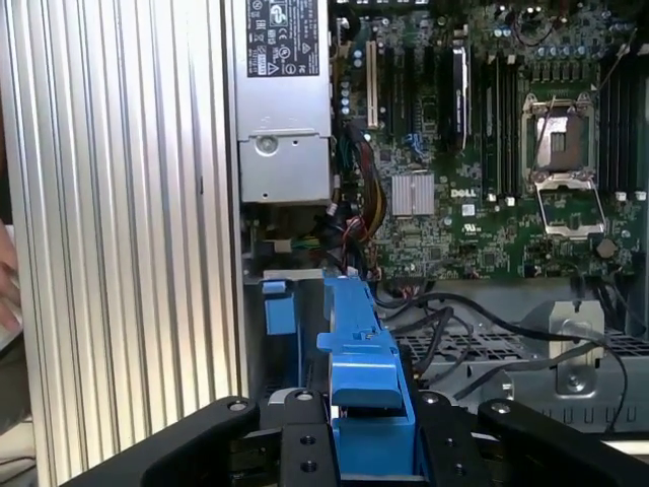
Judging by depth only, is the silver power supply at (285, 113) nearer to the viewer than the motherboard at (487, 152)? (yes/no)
yes
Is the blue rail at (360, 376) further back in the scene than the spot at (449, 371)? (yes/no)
no
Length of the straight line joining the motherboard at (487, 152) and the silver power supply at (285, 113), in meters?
about 0.246 meters
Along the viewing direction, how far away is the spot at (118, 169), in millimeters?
about 467 millimeters
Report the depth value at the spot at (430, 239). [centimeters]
about 43.7 centimeters
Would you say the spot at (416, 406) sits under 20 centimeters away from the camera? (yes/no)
yes
